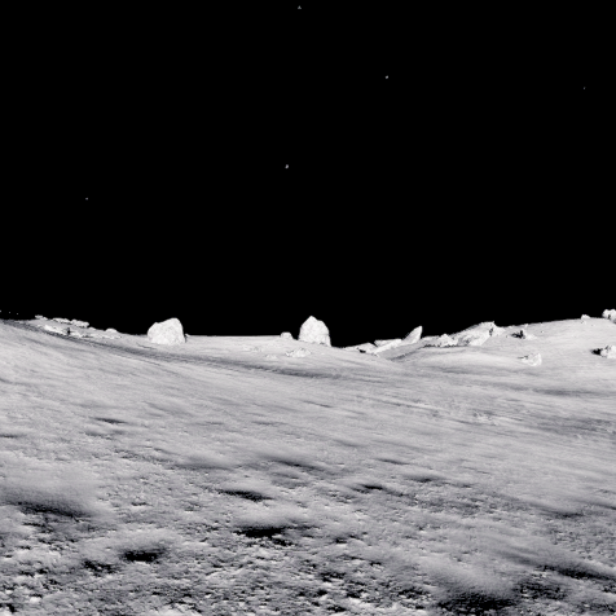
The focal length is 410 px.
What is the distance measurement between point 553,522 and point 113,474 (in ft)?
21.5

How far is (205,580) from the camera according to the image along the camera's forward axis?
3.48 m

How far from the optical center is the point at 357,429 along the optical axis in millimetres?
11735

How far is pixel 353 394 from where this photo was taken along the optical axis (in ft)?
64.3

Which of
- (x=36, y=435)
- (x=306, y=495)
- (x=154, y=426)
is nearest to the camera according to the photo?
(x=306, y=495)

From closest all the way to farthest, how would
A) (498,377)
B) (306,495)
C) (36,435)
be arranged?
1. (306,495)
2. (36,435)
3. (498,377)

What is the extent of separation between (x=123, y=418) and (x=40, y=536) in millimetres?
5053

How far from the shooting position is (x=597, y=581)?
15.1ft

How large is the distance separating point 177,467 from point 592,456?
1335 centimetres

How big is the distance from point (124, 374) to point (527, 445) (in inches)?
525

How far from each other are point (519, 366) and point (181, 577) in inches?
3507

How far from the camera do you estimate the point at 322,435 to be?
1014cm

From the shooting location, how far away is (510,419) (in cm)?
1884

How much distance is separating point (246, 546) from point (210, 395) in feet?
30.0

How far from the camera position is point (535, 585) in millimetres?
4288

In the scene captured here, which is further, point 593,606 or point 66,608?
point 593,606

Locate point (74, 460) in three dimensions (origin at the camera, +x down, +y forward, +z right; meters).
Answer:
(2.22, 5.77, -3.38)

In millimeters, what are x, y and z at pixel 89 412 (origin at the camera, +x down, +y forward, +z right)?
(2262, 8565, -4660)

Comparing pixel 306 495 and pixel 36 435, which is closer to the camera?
pixel 306 495

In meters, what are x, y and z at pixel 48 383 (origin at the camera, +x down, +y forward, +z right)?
(2.01, 10.35, -6.72)

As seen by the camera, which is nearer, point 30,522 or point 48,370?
point 30,522

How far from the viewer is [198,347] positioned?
3596cm

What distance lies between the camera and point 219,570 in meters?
3.68
